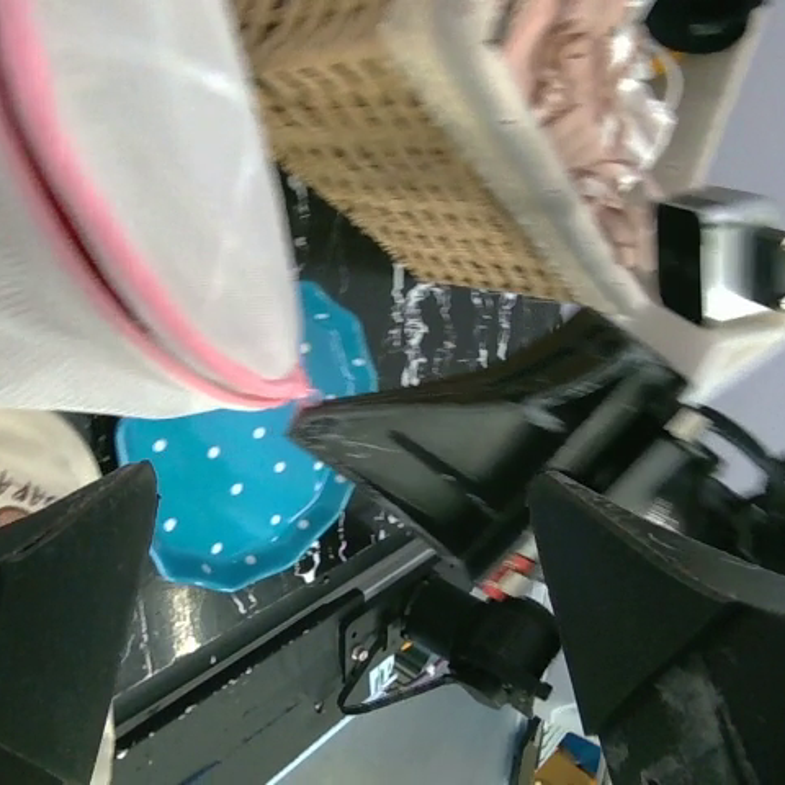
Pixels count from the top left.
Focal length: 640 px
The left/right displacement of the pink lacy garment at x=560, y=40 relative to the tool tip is 9.9 cm right.
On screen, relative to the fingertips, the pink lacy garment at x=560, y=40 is higher.
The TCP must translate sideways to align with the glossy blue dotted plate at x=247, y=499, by 6.8 cm left.
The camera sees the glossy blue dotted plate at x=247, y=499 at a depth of 41.4 cm.
